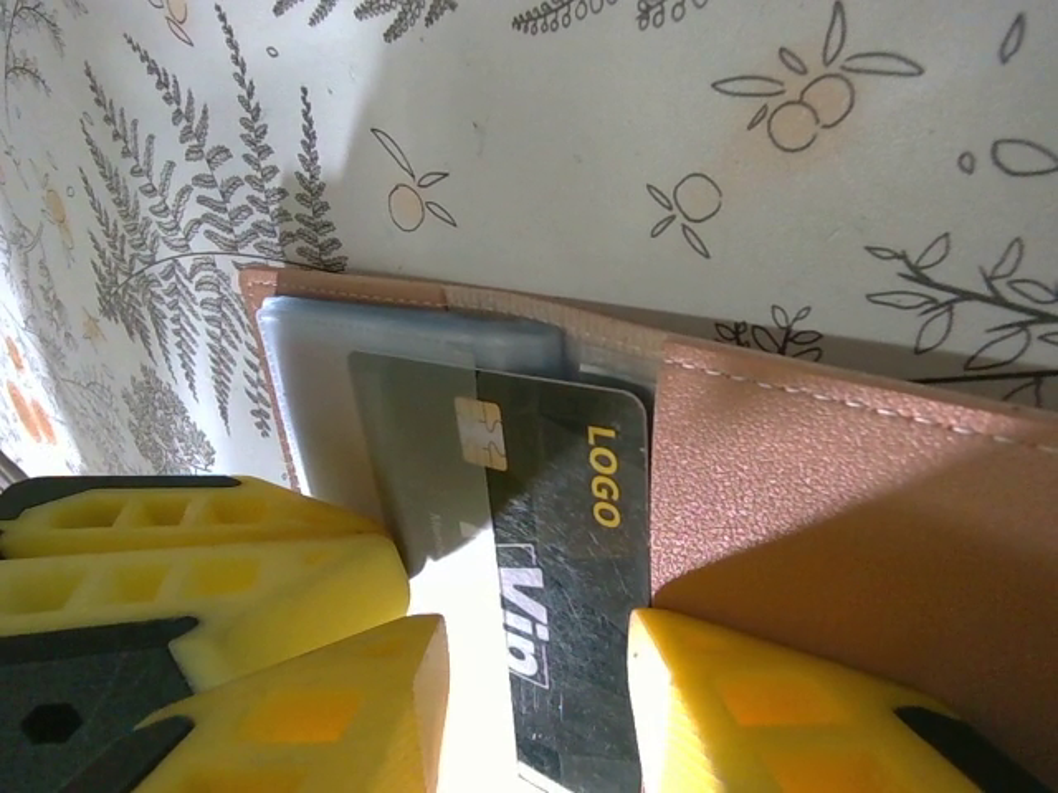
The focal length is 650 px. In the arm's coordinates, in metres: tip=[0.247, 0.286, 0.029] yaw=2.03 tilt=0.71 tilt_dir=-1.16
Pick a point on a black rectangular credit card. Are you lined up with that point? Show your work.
Black rectangular credit card: at (556, 446)
Going straight down, the gripper lands at: (581, 606)
Gap right in the image ≈ -0.005 m
Gap up in the image ≈ 0.026 m
Image right, in the arm's axes = (cos(yaw), sin(yaw)) = (cos(2.03), sin(2.03)) = (-0.443, 0.896)
Image up, in the arm's axes = (-sin(yaw), cos(yaw)) = (-0.896, -0.443)
Move = gap right · image right + gap up · image up = -0.005 · (-0.443, 0.896) + 0.026 · (-0.896, -0.443) = (-0.021, -0.016) m
New position = tip + move = (0.247, 0.286) + (-0.021, -0.016) = (0.226, 0.270) m
Distance to move = √((-0.021)² + (-0.016)²) = 0.026 m
Lined up (within 0.02 m)? 0.026 ≥ 0.02, so no
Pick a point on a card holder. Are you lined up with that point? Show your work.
Card holder: at (862, 521)
Going straight down, the gripper lands at: (581, 606)
Gap right in the image ≈ 0.034 m
Gap up in the image ≈ 0.029 m
Image right, in the arm's axes = (cos(yaw), sin(yaw)) = (cos(2.03), sin(2.03)) = (-0.443, 0.896)
Image up, in the arm's axes = (-sin(yaw), cos(yaw)) = (-0.896, -0.443)
Move = gap right · image right + gap up · image up = 0.034 · (-0.443, 0.896) + 0.029 · (-0.896, -0.443) = (-0.041, 0.018) m
New position = tip + move = (0.247, 0.286) + (-0.041, 0.018) = (0.206, 0.304) m
Distance to move = √((-0.041)² + 0.018²) = 0.045 m
Lined up (within 0.02 m)? 0.045 ≥ 0.02, so no
